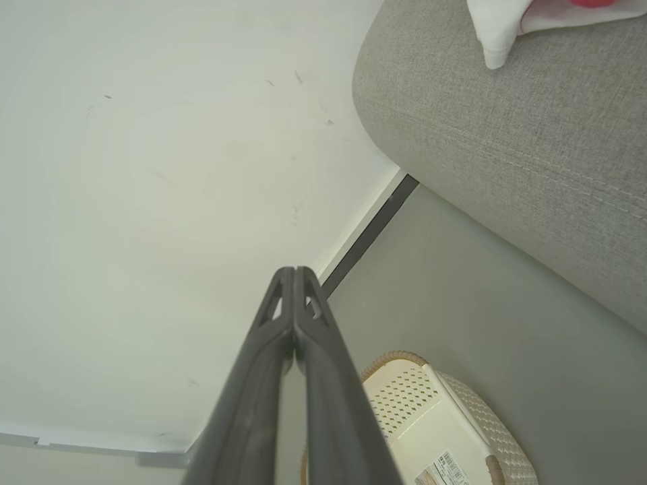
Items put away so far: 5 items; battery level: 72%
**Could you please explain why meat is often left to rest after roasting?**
Resting lets the juices settle back through the meat, so it stays moist when sliced.

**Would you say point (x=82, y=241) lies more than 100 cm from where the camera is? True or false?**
false

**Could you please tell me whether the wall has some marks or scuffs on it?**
Yes, there are a few small marks on the wall.

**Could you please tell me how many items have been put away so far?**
So far, 5 items have been put away.

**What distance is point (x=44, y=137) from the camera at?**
50.9 cm.

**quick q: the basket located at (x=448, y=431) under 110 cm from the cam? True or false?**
true

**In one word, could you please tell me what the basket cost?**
Unknown

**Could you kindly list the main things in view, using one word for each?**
Gripper, basket, sofa, wall, floor, cloth

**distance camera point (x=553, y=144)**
It's roughly 18.9 cm from the lens.

